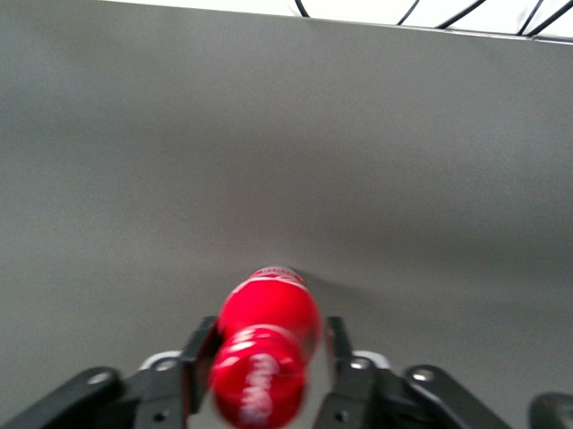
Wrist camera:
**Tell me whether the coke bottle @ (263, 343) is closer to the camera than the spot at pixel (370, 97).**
Yes.

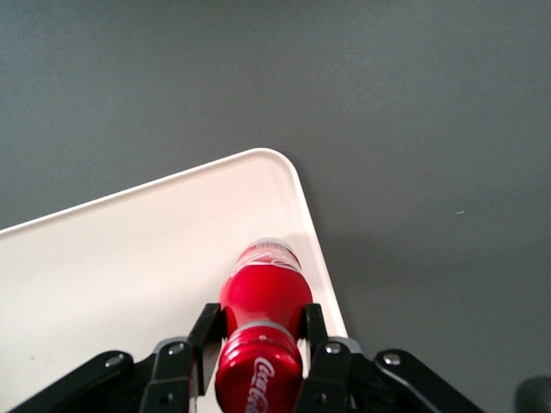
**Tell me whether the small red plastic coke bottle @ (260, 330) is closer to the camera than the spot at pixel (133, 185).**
Yes.

